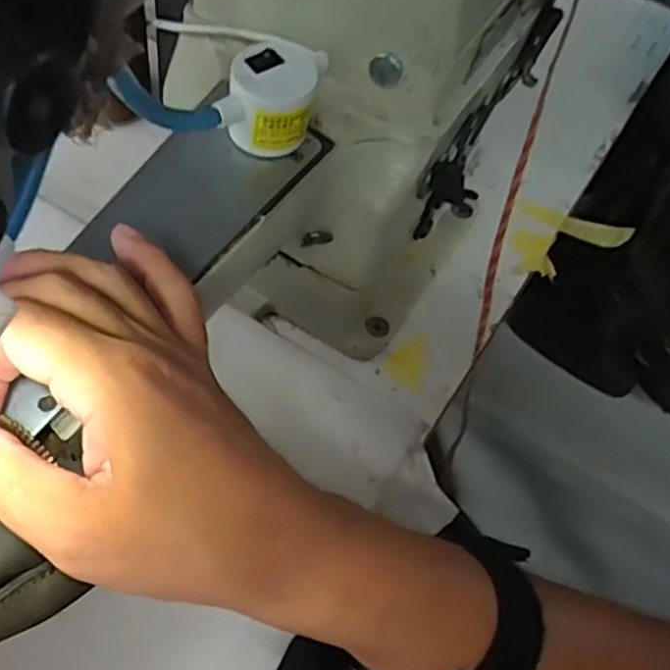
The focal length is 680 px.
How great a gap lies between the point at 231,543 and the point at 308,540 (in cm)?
2.4

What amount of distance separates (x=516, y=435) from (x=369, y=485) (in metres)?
0.36

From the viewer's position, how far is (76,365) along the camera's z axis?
0.19m

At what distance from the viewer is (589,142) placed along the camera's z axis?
0.58 metres

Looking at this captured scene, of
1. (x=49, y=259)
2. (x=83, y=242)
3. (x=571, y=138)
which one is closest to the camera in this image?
(x=49, y=259)

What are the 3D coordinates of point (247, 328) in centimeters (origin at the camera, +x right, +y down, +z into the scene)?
(-5.6, -0.3, 42.2)

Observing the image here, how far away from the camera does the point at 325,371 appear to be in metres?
0.42

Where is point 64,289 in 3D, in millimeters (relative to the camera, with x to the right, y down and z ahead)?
(-91, -15, 218)

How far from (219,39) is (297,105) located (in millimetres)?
82

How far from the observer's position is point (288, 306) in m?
0.45

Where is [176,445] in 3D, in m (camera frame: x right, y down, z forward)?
(-0.047, 0.032, 0.190)

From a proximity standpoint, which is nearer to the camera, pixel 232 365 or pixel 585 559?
pixel 232 365

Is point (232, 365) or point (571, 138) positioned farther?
point (571, 138)

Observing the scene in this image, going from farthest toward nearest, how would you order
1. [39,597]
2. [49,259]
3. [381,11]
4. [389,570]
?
[381,11], [49,259], [389,570], [39,597]

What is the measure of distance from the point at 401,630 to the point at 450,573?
34 mm

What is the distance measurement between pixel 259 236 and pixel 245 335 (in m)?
0.13

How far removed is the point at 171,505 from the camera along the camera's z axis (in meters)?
0.18

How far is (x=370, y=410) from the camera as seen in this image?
400 mm

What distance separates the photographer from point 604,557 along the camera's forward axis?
0.75m

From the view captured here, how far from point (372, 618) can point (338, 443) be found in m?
0.18

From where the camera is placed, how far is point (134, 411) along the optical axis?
189mm

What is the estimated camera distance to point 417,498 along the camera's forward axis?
1.360 ft

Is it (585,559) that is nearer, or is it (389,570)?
(389,570)
